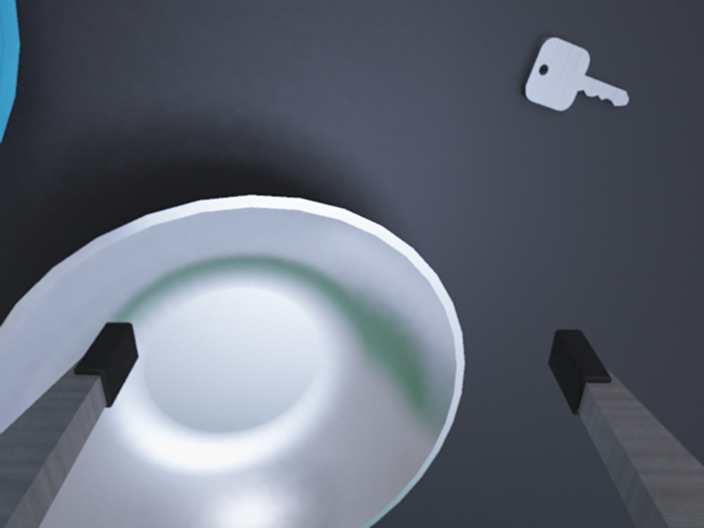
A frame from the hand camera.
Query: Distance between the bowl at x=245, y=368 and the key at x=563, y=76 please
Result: Approximately 16 cm.
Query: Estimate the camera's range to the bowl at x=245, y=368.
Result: Approximately 22 cm.
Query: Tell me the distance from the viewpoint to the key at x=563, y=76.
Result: About 20 cm.
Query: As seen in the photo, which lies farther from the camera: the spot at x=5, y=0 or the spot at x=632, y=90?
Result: I think the spot at x=632, y=90.
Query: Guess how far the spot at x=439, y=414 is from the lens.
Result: 21 cm, roughly.
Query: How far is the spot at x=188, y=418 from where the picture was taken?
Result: Its depth is about 22 cm.
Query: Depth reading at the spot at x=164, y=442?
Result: Estimated at 22 cm.
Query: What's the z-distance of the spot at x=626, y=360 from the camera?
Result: It's about 29 cm away.
